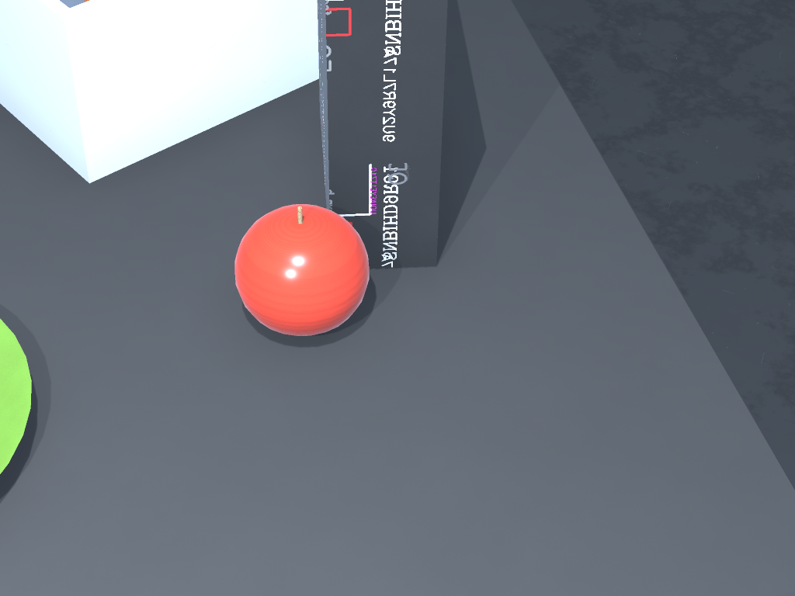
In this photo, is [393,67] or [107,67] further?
[107,67]

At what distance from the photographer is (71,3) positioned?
3.670 feet

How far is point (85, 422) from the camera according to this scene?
81.8 cm

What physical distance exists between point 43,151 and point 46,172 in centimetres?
2.3

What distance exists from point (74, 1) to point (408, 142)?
38.6 cm

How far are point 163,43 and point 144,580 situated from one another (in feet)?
1.18

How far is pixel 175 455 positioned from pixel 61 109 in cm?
26.5

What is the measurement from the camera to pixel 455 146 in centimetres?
100.3

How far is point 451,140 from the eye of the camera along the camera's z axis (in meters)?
1.01

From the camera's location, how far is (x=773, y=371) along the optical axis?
2.05 m

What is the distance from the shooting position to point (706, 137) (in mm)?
2437

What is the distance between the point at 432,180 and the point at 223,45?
0.20 meters

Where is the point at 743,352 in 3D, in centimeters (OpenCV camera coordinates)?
(46.8, 7.4, 207.7)

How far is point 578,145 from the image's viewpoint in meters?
1.00

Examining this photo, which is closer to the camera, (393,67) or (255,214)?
(393,67)

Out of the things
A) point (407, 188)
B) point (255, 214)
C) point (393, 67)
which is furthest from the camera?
point (255, 214)

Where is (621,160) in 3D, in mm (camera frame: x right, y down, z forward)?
(348, -214, 2390)

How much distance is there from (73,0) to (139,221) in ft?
0.85

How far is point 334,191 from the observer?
0.87m

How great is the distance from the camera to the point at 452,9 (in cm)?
112.6

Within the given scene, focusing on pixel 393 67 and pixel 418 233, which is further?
pixel 418 233

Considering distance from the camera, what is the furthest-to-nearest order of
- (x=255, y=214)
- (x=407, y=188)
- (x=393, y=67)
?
(x=255, y=214) → (x=407, y=188) → (x=393, y=67)

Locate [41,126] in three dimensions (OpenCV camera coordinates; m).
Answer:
(-0.229, -0.110, 0.990)
